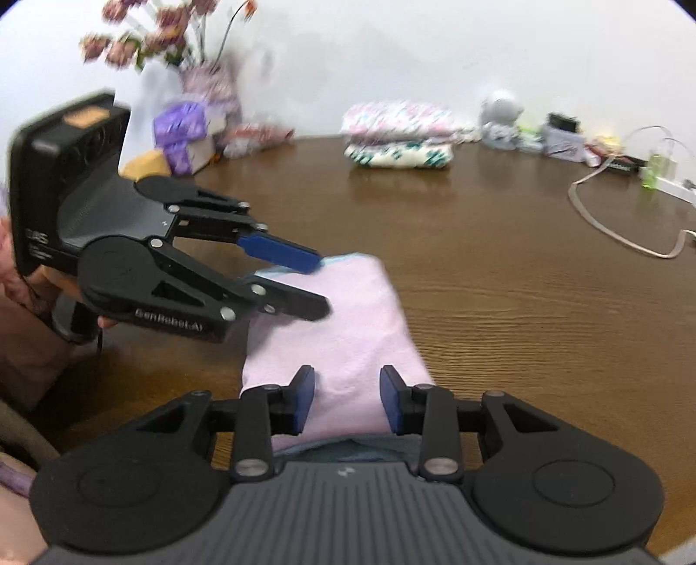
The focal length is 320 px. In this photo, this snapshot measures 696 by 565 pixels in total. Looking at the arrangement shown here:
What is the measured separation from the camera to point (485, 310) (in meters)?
0.25

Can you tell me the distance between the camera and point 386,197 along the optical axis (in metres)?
0.41

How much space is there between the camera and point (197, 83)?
57.3cm

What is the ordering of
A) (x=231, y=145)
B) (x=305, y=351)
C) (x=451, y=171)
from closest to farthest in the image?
(x=305, y=351)
(x=451, y=171)
(x=231, y=145)

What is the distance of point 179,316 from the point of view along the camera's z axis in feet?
0.45

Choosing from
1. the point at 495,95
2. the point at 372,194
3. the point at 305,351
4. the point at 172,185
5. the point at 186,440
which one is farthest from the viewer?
the point at 495,95

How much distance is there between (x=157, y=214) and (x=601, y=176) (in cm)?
75.3

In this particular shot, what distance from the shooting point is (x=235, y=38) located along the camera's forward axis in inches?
23.36

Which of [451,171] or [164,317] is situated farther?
[451,171]

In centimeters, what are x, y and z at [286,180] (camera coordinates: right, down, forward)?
(-10.2, -18.5, 49.9)

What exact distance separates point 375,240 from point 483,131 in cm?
50.9

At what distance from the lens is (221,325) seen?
0.15 m

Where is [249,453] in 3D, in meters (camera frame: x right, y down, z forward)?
(-0.021, 0.034, 0.060)

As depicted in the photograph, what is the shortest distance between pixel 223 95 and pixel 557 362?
0.81 m

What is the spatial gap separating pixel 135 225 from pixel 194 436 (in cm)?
14.5

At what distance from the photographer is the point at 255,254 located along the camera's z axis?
0.720ft

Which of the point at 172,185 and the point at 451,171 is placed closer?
the point at 172,185

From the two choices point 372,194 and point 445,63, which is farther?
point 445,63

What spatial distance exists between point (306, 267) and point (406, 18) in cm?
67.0

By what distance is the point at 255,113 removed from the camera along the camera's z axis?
725mm

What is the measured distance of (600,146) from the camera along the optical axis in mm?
537

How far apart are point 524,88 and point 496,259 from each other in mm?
572

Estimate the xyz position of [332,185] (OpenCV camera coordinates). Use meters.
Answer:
(-0.023, -0.160, 0.460)
